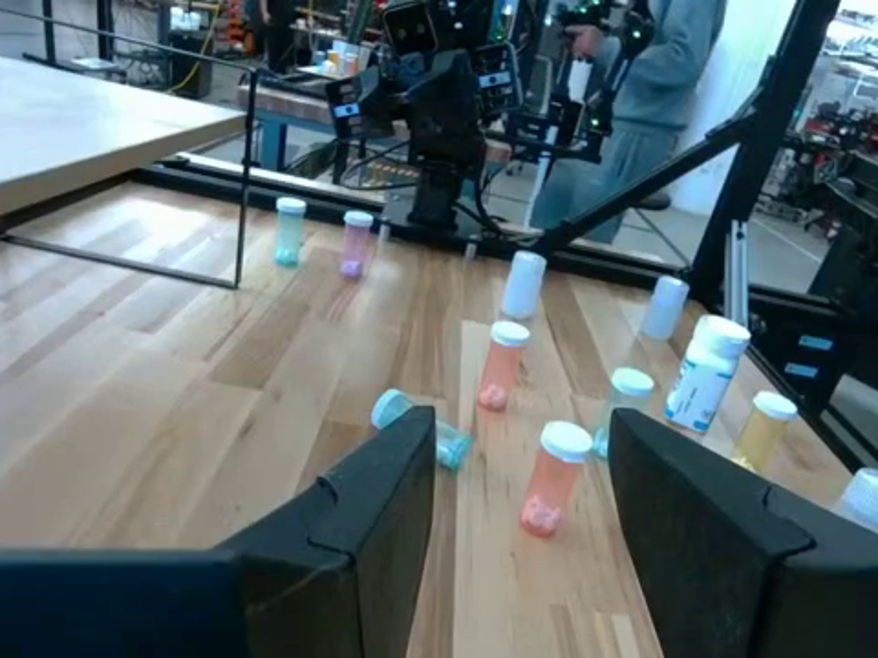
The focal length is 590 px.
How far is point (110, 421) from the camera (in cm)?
33.2
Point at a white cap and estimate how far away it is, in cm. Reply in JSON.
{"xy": [567, 441], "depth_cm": 30.6}
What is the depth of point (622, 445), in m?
0.097
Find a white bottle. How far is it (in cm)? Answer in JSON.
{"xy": [721, 339], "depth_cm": 44.7}
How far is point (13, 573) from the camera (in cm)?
3.4
